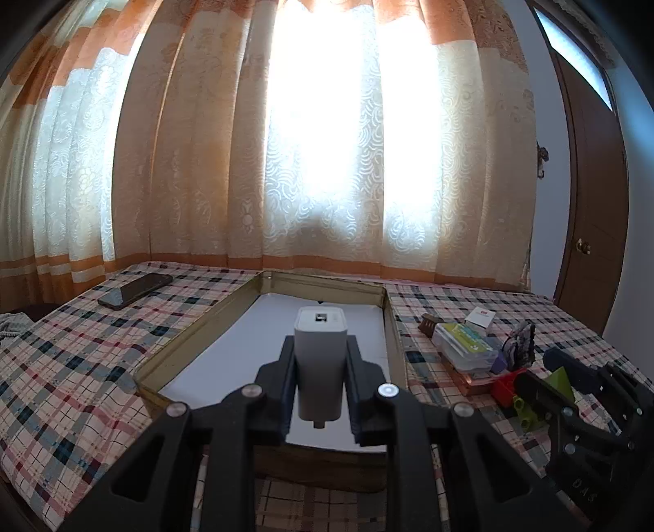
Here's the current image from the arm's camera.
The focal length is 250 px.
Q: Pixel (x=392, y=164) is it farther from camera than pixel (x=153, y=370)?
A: yes
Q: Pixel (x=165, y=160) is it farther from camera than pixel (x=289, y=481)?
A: yes
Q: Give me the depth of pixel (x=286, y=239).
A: 55.0 cm
